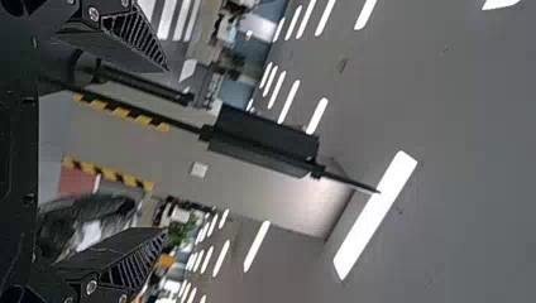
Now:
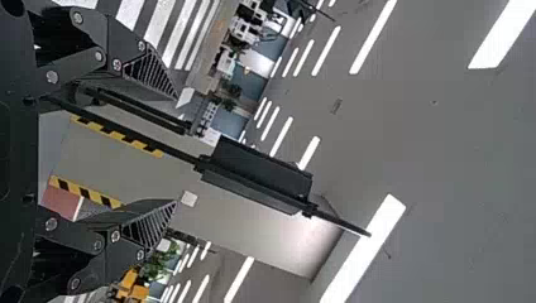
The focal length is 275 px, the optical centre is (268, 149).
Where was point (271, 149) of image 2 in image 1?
[279, 115]
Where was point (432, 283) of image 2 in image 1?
[444, 235]
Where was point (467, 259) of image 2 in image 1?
[479, 210]
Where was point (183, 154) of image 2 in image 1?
[187, 125]
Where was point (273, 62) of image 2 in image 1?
[275, 25]
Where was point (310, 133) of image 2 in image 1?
[318, 95]
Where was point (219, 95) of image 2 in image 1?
[223, 65]
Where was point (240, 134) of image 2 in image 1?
[248, 103]
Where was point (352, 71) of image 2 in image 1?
[357, 27]
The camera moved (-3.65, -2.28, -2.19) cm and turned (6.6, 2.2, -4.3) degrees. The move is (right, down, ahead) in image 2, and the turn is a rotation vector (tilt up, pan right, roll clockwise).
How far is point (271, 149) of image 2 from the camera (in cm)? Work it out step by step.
In image 1: (279, 115)
Lens distortion: small
Without the rotation = (279, 115) rotated by (-6.6, -2.2, 4.3) degrees = (270, 147)
Disparity in y = 147 - 149 = -2 px, too small to triangulate
Estimated depth: about 717.9 cm
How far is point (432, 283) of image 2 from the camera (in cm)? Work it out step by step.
In image 1: (444, 235)
Lens distortion: small
Without the rotation = (444, 235) rotated by (-6.6, -2.2, 4.3) degrees = (429, 282)
Disparity in x = 429 - 432 = -3 px, too small to triangulate
Estimated depth: about 168.0 cm
